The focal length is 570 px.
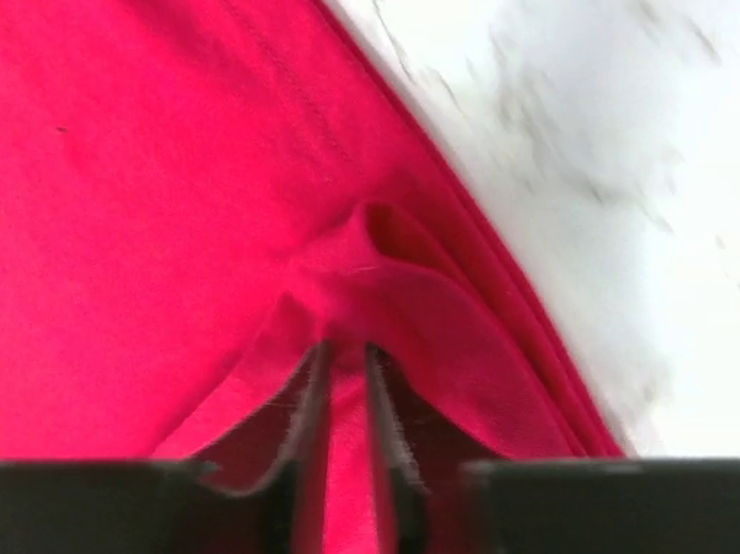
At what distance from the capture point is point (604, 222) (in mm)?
113

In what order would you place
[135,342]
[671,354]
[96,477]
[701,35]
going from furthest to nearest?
[135,342] → [671,354] → [701,35] → [96,477]

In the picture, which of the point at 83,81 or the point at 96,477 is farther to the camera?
the point at 83,81

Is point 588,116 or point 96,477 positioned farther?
point 588,116

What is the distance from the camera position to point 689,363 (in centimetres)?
11.7

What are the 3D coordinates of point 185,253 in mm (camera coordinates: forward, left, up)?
(165, 54, 7)

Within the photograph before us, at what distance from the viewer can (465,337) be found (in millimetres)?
131

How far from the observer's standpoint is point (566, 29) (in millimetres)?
103

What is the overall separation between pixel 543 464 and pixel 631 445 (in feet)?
0.365

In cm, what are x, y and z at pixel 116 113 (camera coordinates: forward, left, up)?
(14.9, 6.8, 4.4)

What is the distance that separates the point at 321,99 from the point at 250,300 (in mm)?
64

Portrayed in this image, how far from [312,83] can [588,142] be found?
58 mm

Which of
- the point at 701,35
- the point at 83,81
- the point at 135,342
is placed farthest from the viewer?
the point at 135,342

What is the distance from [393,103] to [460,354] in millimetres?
59

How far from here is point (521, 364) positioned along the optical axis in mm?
127

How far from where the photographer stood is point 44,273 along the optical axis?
19.9 cm

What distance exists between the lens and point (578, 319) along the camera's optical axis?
4.87 inches

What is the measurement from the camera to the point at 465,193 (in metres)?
0.123

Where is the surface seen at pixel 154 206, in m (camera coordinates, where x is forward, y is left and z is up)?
(0.160, 0.062, 0.020)

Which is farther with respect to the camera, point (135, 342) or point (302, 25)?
point (135, 342)

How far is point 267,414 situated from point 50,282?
0.143 m

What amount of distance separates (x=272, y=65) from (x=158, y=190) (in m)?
0.054

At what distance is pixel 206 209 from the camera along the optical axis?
0.502ft
